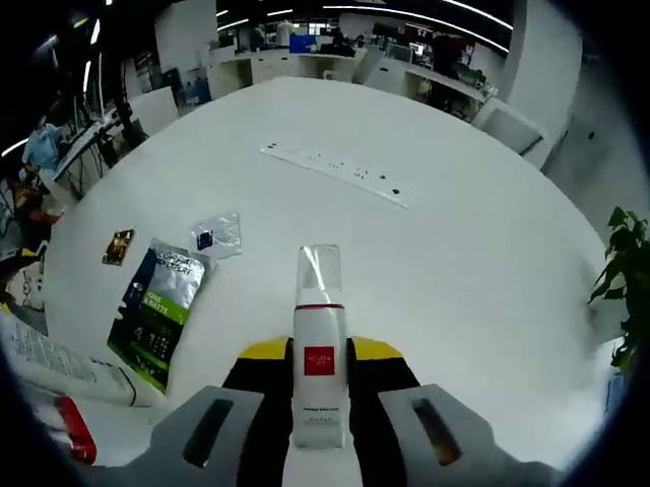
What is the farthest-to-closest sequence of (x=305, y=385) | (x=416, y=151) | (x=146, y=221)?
(x=416, y=151) > (x=146, y=221) > (x=305, y=385)

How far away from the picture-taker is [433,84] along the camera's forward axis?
2029mm

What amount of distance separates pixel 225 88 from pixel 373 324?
397.1 centimetres

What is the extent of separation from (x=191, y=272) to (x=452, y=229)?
328 millimetres

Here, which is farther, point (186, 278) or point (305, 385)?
point (186, 278)

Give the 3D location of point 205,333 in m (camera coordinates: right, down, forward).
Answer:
(-0.111, 0.085, 0.171)

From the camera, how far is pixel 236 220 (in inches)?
9.90

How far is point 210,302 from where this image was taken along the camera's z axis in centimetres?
18.9

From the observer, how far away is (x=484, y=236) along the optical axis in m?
0.248

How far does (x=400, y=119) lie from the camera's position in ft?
1.546

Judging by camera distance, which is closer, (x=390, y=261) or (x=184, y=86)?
(x=390, y=261)

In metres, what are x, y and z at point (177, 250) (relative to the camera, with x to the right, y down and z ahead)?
(-0.179, 0.008, 0.223)

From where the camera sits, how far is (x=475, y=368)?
5.87 inches

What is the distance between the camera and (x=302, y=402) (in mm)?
84

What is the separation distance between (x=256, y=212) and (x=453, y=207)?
0.281m

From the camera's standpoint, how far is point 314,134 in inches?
15.09

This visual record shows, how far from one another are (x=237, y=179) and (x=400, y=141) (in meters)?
0.324
